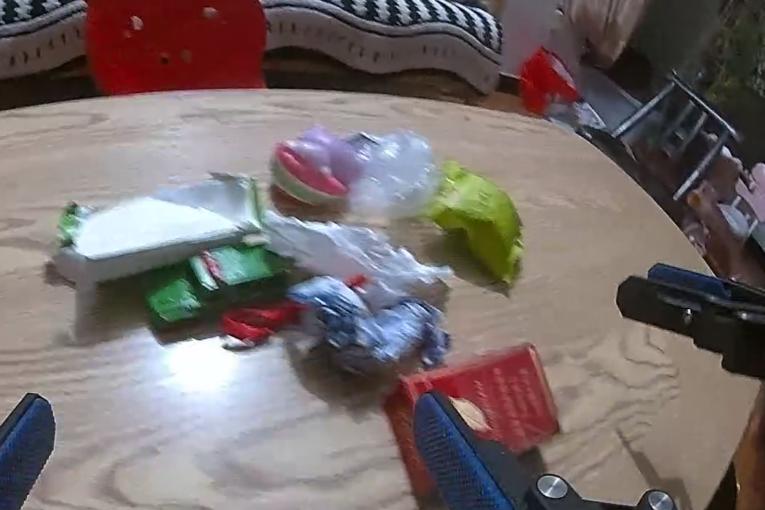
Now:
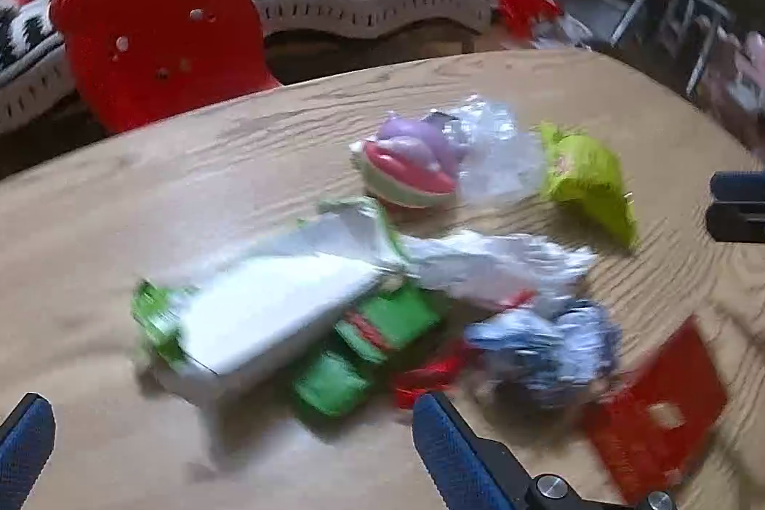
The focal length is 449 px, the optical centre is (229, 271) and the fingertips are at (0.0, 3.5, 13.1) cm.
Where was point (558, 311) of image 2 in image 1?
[393, 304]
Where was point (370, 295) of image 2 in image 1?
[224, 244]
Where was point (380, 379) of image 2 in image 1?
[215, 306]
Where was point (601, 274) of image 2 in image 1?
[462, 296]
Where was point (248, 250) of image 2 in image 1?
[149, 194]
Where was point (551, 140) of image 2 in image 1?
[452, 176]
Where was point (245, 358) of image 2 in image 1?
[108, 256]
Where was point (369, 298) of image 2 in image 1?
[223, 246]
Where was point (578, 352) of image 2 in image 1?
[384, 331]
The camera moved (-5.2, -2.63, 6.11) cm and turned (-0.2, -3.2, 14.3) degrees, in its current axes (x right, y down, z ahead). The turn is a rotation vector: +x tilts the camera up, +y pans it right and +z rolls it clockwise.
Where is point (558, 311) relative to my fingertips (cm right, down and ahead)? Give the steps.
Same point in image 1: (393, 304)
Lens distortion: too large to triangulate
Depth ≈ 16.6 cm
Right of the camera ≈ 15.3 cm
Down from the camera ≈ 1.9 cm
Offset = (right, down, depth) - fingertips = (15.3, 1.9, 16.6) - (0.0, 3.5, 13.1) = (15.3, -1.6, 3.5) cm
Between the fingers? no
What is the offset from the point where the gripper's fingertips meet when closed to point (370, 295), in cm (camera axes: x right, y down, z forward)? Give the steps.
Same point in image 1: (224, 244)
Lens distortion: small
Corrected for the turn = (224, 244) rotated by (0.2, 3.2, -14.3) degrees = (242, 241)
Shift in x = 242 - 370 = -128 px
Pixels from centre = 242 - 229 = 13 px
Depth = (focal length × move right - pixels from centre × move ahead) / shift = (449 × (-5.2) - 13 × 6.11) / (-128) = (-2334.8 - 79.43) / (-128) = -2414.23 / (-128) = 18.9 cm
Right of the camera ≈ 6.1 cm
Down from the camera ≈ 1.1 cm
Offset = (right, down, depth) - fingertips = (6.1, 1.1, 18.9) - (0.0, 3.5, 13.1) = (6.1, -2.4, 5.8) cm
Between the fingers? no
